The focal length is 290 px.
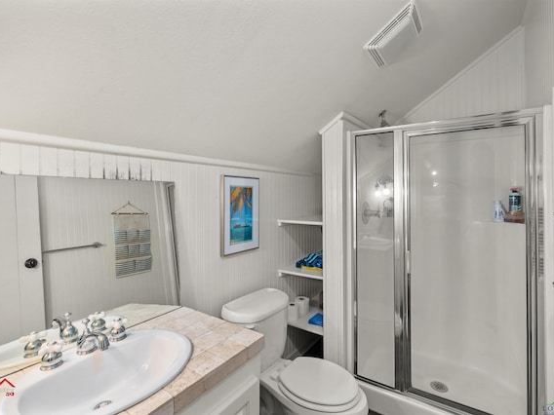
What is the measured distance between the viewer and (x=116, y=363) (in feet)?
3.33

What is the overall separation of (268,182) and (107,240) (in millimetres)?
1150

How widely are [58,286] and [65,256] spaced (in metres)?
0.11

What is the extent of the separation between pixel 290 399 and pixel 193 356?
734 mm

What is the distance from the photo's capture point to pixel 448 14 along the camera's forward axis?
1.50 meters

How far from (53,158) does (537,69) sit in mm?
2388

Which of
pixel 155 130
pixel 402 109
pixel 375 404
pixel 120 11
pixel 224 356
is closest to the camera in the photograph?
pixel 120 11

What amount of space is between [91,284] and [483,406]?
222 cm

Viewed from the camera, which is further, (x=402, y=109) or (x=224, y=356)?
(x=402, y=109)

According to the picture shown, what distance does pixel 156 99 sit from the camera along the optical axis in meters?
1.10

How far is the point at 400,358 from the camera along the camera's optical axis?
72.5 inches

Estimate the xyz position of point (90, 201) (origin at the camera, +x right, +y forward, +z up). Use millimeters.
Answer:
(-748, 1145, 26)

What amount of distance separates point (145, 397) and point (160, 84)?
3.33 feet

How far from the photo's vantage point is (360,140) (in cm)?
192

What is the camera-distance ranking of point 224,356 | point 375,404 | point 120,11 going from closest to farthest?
point 120,11 → point 224,356 → point 375,404

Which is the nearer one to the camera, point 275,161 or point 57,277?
point 57,277

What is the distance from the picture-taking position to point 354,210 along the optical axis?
1.92 metres

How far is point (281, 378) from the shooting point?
1559mm

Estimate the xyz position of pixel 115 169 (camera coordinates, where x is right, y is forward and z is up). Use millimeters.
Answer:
(-691, 1226, 165)

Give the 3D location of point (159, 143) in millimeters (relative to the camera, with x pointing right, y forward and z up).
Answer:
(-536, 1306, 292)

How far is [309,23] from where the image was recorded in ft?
3.76

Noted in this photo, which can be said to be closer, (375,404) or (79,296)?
(79,296)

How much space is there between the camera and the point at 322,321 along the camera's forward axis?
2102mm
